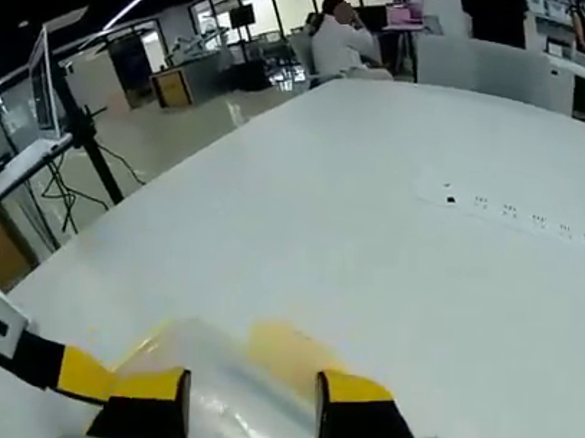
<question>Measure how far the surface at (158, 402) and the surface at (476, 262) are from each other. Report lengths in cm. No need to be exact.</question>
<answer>Approximately 29 cm.</answer>
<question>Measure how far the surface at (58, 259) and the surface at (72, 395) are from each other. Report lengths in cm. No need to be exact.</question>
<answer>Approximately 44 cm.</answer>
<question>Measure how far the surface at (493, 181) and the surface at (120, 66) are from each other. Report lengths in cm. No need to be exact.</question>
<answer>Approximately 613 cm.</answer>
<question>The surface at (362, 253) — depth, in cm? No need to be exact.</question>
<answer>I'd estimate 30 cm.</answer>
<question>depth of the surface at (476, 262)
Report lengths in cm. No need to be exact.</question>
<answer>About 26 cm from the camera.</answer>
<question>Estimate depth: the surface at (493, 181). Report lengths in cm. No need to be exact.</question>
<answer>Approximately 36 cm.</answer>
